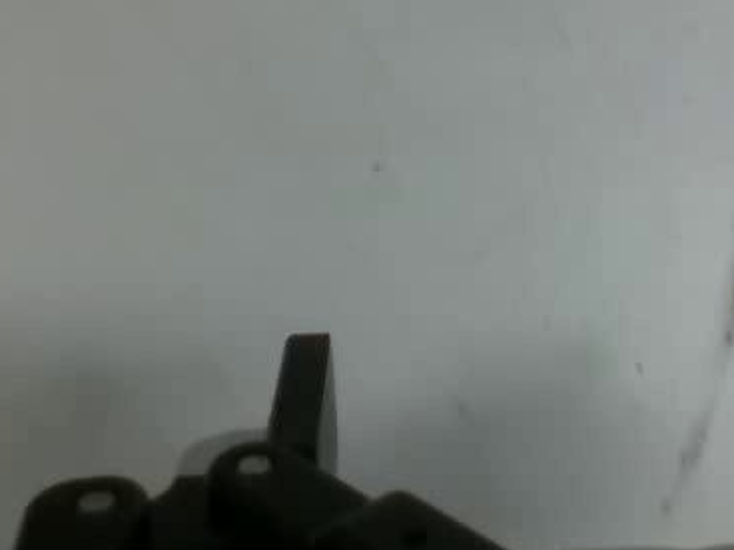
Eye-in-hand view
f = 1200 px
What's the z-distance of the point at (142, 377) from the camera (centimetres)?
29.1
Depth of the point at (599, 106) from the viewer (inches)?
11.5
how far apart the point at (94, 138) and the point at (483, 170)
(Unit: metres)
0.095
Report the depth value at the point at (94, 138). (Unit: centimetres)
29.4
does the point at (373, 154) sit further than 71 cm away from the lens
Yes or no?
no
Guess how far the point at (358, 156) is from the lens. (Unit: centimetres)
29.3
